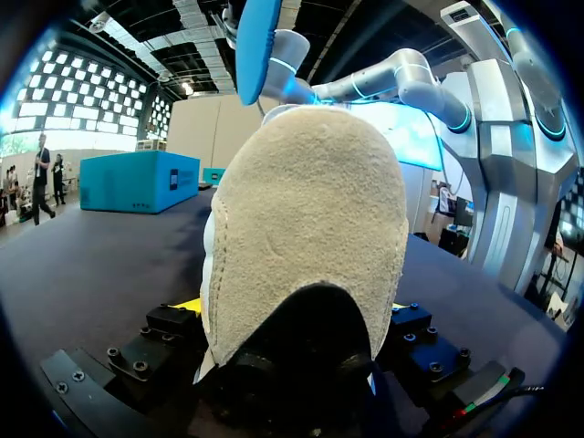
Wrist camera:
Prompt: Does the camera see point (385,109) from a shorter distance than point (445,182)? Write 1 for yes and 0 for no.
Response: 1

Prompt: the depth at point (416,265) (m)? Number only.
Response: 0.25

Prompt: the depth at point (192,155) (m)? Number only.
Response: 2.22

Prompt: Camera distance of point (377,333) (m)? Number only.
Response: 0.06

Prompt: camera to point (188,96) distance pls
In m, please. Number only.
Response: 4.17

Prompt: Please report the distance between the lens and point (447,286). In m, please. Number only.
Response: 0.19

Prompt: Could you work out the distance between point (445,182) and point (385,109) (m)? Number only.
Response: 1.60

